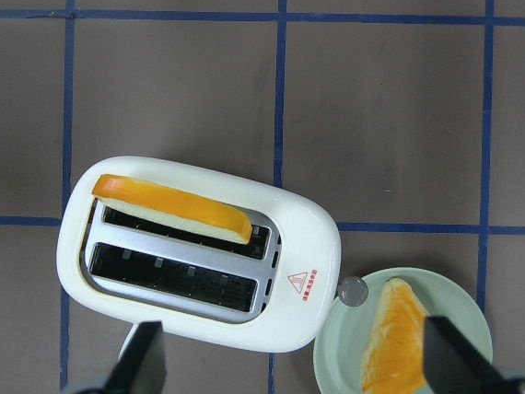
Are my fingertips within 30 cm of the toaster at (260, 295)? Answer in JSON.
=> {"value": true}
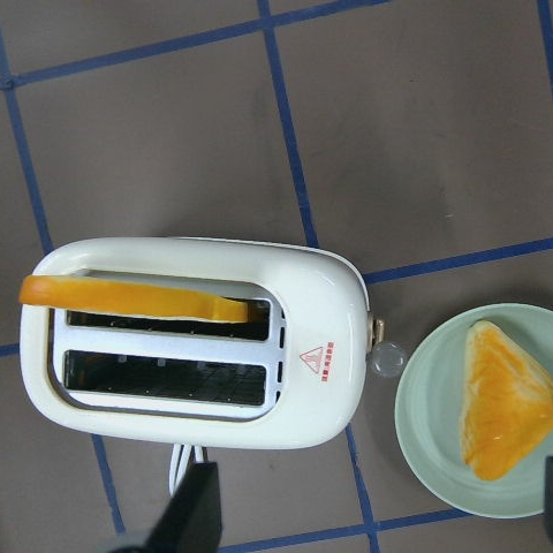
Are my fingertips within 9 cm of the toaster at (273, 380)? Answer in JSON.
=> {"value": false}
